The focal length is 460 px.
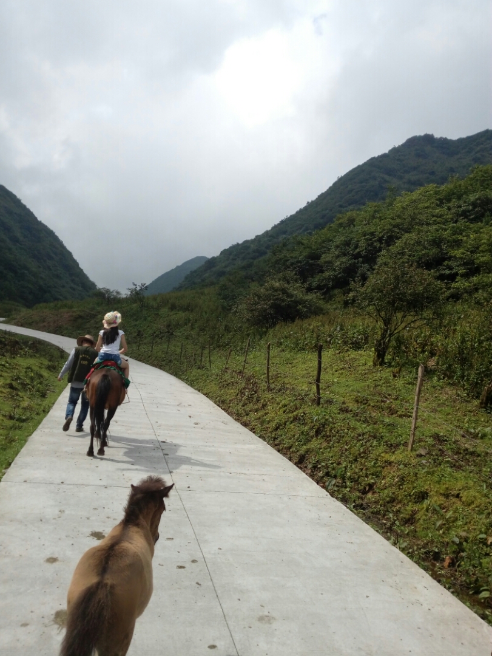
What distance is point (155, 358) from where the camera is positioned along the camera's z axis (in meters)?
24.4

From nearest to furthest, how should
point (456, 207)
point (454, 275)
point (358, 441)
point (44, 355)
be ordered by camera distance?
point (358, 441)
point (44, 355)
point (454, 275)
point (456, 207)

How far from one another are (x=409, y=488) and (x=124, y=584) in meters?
4.45

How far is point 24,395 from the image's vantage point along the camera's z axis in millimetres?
9227

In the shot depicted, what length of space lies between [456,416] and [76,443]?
238 inches

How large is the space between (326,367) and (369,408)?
12.3 ft

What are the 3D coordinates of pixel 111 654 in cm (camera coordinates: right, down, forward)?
(-57, 138, 193)

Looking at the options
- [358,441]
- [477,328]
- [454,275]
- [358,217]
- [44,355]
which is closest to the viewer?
[358,441]

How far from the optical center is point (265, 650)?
110 inches

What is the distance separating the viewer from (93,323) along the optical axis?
3722cm

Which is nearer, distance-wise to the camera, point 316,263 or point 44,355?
point 44,355

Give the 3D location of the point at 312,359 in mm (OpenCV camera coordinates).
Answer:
(1989, 931, 13586)

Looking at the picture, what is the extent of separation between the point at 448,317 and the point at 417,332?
4.57 feet

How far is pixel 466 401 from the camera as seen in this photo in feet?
27.5

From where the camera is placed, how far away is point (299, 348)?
51.3 ft

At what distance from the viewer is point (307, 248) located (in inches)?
1328

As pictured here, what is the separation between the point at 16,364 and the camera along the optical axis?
12125 millimetres

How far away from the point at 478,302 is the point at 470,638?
15.4m

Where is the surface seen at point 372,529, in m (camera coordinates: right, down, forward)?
(1.39, 2.21, 5.01)

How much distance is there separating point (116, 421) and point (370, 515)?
16.0ft

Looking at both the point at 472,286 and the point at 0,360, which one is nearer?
the point at 0,360

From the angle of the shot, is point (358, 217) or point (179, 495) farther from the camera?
point (358, 217)

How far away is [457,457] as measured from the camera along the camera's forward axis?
238 inches
